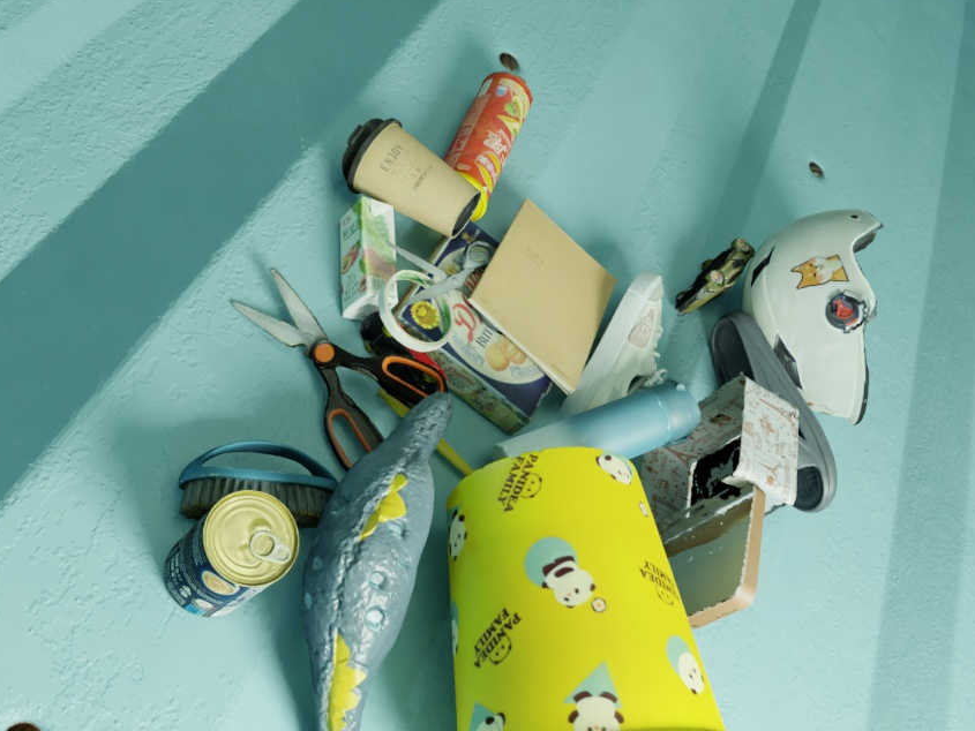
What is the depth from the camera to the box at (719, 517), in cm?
108.8
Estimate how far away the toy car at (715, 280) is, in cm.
137.4
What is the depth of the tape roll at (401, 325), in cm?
105.7
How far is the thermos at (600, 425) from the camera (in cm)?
108.7
